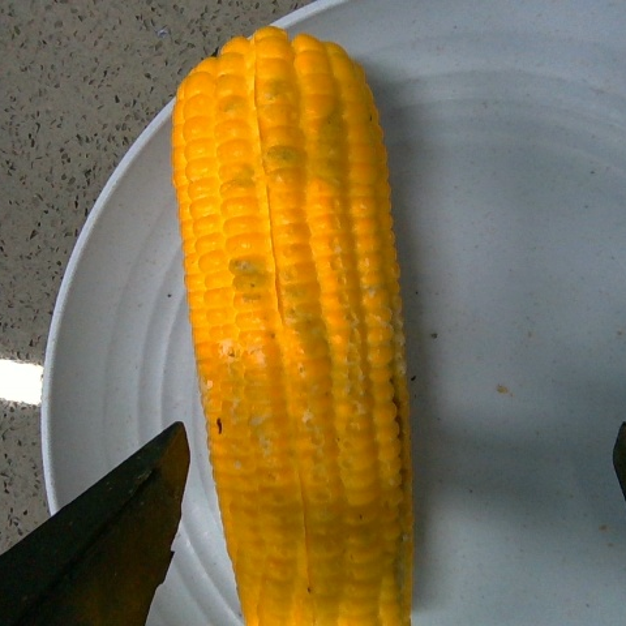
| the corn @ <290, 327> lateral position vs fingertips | 2 centimetres to the left. |
